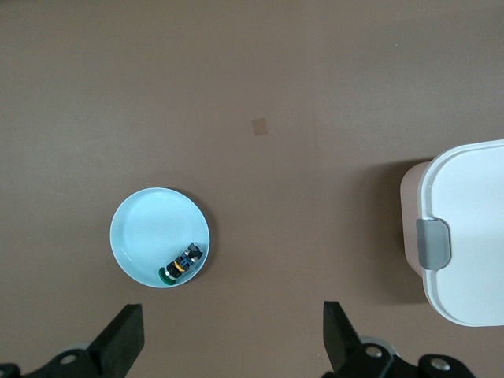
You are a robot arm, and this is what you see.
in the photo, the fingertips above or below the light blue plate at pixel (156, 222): Below.
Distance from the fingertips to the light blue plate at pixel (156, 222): 43 cm.
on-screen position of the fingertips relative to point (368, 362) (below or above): Above.
